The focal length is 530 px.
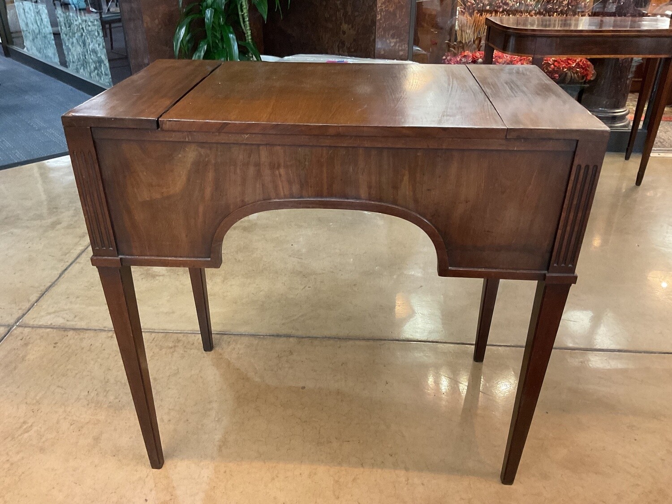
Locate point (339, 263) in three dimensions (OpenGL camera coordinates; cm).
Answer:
(1, -4, -195)

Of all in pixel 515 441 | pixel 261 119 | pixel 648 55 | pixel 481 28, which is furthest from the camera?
pixel 481 28

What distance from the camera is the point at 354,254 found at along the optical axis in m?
2.02

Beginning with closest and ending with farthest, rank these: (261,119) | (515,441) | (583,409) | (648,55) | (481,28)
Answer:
(261,119) < (515,441) < (583,409) < (648,55) < (481,28)

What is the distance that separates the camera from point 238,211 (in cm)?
86

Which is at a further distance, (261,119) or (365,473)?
(365,473)

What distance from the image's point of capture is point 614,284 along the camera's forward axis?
1.82m

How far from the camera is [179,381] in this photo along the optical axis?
1.40 meters

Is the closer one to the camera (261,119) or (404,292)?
(261,119)

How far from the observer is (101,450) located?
3.93ft

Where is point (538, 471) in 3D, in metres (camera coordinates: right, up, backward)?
(0.44, -0.47, -1.15)

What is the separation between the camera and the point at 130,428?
1.26 metres

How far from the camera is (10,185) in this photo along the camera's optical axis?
2605 mm

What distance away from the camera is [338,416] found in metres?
1.29

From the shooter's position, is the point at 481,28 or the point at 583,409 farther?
the point at 481,28

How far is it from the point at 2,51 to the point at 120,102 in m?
6.11

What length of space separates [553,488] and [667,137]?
9.51ft

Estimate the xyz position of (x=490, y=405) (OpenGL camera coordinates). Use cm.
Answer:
(38, -38, -132)

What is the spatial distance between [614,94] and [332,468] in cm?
279

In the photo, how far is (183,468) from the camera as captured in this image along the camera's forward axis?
1156mm

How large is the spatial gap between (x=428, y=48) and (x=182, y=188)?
7.53 feet

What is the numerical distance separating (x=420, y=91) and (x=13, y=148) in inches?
118

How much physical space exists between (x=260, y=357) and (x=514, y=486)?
72cm
